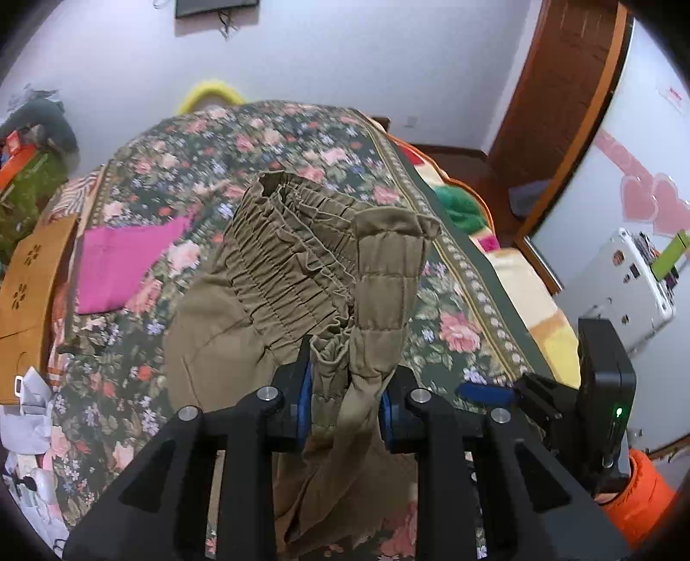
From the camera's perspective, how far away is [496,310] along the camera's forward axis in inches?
11.67

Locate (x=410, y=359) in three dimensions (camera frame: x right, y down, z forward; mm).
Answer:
(68, 84, 261)

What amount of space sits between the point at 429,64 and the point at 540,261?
1.37 metres

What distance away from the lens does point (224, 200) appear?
0.35 metres

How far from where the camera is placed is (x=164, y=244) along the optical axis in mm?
383

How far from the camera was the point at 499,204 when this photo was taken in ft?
5.12

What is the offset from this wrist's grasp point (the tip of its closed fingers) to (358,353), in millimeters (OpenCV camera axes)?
(5, -9, -41)

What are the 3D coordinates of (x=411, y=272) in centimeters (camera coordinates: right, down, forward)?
(2.2, -0.2, 8.6)

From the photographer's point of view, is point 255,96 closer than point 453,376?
No

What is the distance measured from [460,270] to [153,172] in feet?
2.14

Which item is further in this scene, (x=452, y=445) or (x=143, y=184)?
(x=143, y=184)

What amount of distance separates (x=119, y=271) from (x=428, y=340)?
0.48m

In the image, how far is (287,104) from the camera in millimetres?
635

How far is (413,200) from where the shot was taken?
43.8cm

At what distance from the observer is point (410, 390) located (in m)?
0.08

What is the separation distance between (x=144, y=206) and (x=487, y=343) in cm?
64.0

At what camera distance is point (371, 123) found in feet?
2.01

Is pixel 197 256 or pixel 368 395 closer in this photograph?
pixel 368 395

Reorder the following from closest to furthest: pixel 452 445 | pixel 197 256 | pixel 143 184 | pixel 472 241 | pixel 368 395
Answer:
1. pixel 452 445
2. pixel 368 395
3. pixel 197 256
4. pixel 472 241
5. pixel 143 184

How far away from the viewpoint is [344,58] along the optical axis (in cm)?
107.8

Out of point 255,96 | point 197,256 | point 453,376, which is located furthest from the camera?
point 255,96

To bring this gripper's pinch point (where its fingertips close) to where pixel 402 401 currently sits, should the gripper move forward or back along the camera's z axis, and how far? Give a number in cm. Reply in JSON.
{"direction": "back", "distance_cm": 5.1}

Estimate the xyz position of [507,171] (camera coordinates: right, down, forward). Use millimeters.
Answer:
(1357, -902, 1784)

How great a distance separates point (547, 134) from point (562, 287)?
121.2cm

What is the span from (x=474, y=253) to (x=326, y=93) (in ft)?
4.51

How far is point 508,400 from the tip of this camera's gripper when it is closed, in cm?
16.9

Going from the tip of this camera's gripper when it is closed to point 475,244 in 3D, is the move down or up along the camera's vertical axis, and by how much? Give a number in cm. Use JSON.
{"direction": "up", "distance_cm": 8.9}
